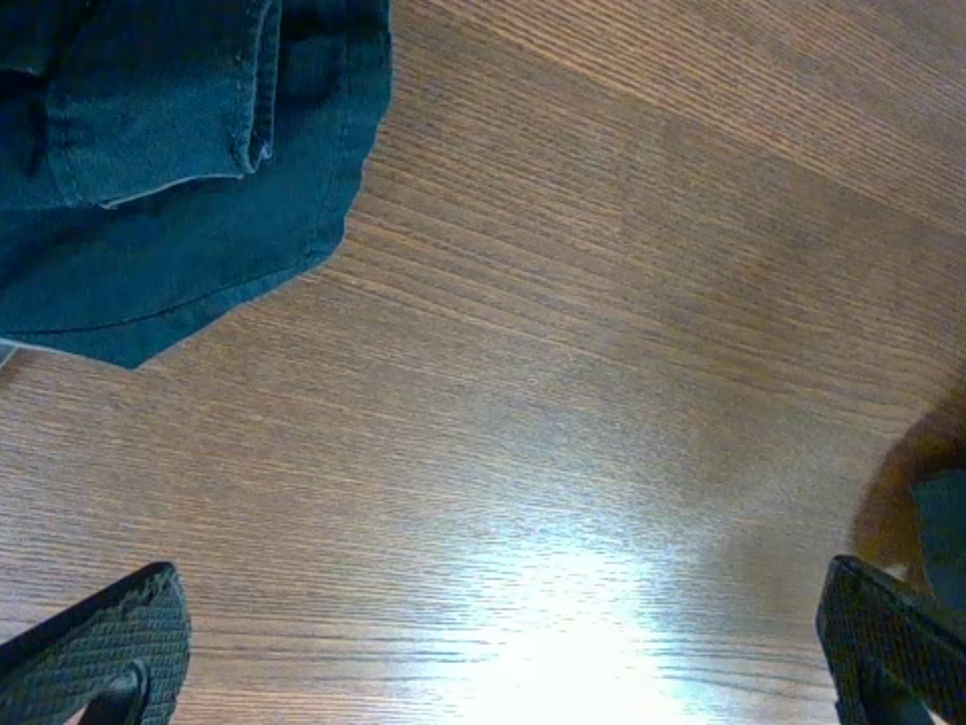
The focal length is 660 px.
Q: lateral offset of the navy garment seen at (141, 141) from the end effector's fingertips.
A) 2.7 inches left B) 2.7 inches right
A
In the gripper frame, how far must I translate up or down so I'm aligned with the navy garment seen at (141, 141)?
A) 2.2 inches down B) 2.2 inches up
B
How far should the end effector advance along its axis to be level with the navy garment seen at (141, 141)?
A) 4.6 inches B) 2.2 inches
B
